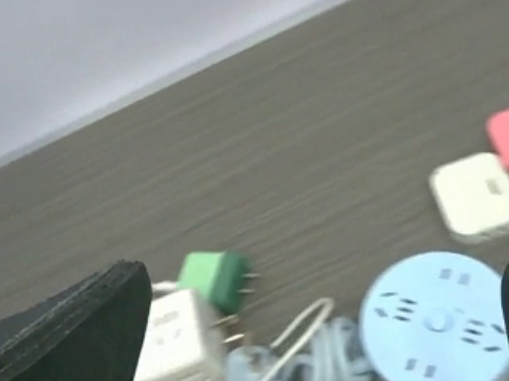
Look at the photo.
Would shoving the cream square leftward bring it closer to the middle of the picture? Answer: yes
Suppose the cream square leans over sideways onto the white cube adapter. Which side of the cream square should be propped, left or right, camera's view? Answer: left
Between saying the white cube adapter is on the photo's right and saying it is on the photo's left, which is accurate, the first or the second? Answer: the second
Reading the image line by line, starting at the top like a page of text, which of the round blue socket or the cream square comes earlier? Answer: the cream square
Suppose the image is mirrored so that its top and bottom trade places. Is the round blue socket then on the left or right side? Answer: right
Sliding a ruler held flat across the picture from its bottom edge upward, which of the white cube adapter or the green plug does the ruler reach first? Answer: the white cube adapter
